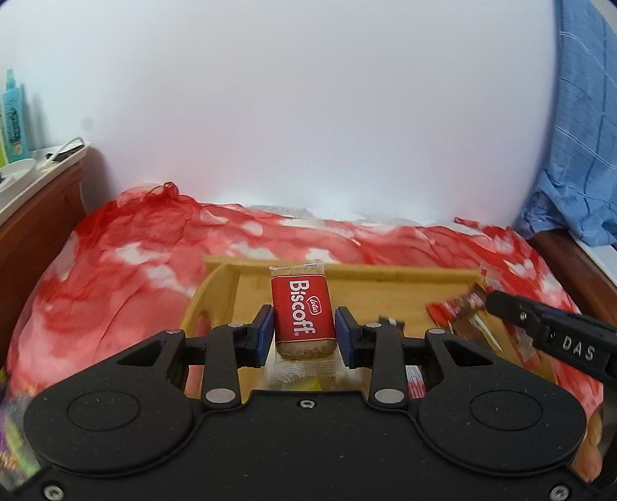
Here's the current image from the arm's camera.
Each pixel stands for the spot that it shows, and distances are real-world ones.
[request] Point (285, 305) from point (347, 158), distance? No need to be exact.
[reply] Approx. 39 centimetres.
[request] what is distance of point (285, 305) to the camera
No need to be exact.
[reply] Approx. 16 centimetres.
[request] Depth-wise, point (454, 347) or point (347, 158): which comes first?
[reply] Point (454, 347).
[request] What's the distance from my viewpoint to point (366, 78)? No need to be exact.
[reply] Approx. 41 centimetres.
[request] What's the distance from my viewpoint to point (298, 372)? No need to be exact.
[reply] Approx. 21 centimetres.
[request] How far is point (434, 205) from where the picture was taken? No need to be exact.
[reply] Approx. 56 centimetres.
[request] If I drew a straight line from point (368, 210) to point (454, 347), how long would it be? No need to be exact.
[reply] Approx. 49 centimetres.
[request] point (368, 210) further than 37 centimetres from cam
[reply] Yes.
